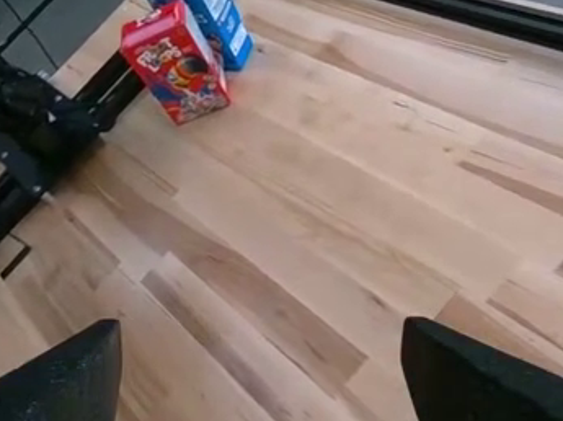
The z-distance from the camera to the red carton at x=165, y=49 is 0.55 metres.
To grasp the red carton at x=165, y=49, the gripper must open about 0.08 metres.
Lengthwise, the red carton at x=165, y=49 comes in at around 0.13 metres.
